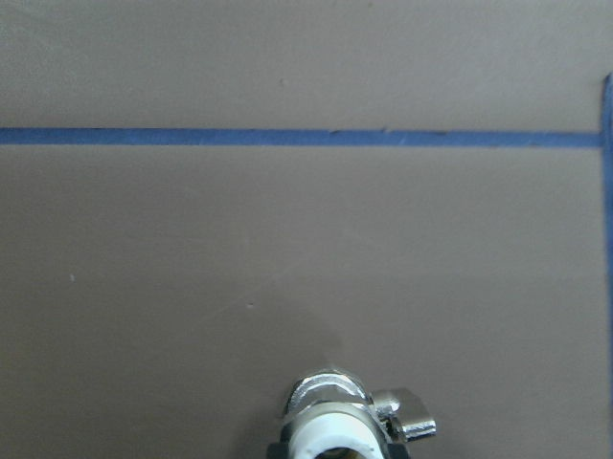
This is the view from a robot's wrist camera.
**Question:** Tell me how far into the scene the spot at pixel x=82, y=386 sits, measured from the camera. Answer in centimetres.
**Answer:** 24.6 cm

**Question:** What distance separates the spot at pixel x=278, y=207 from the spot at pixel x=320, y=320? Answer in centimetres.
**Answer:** 6.9 cm

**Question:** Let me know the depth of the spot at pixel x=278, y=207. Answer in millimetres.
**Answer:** 257 mm

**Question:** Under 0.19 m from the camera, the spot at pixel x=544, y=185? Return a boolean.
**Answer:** False

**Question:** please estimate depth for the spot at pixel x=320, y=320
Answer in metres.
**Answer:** 0.253 m

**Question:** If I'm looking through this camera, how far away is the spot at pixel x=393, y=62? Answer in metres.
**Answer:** 0.265 m

